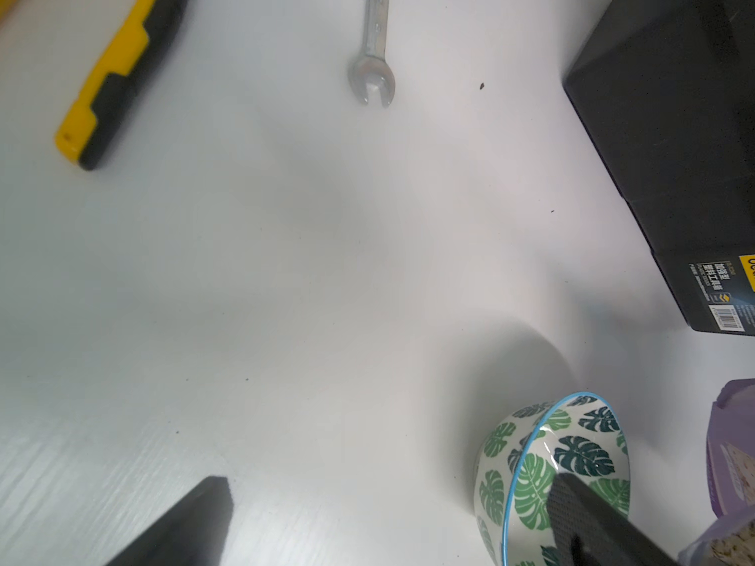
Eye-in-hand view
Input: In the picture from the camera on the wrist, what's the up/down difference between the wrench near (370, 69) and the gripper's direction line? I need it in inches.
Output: up 4.3
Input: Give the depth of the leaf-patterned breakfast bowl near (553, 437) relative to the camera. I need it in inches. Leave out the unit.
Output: 9.4
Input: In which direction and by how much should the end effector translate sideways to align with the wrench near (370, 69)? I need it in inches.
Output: left 0.4
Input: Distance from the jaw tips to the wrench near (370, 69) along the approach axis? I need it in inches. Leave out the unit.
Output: 6.2
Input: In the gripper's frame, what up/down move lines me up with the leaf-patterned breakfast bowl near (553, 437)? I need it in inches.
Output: down 4.0
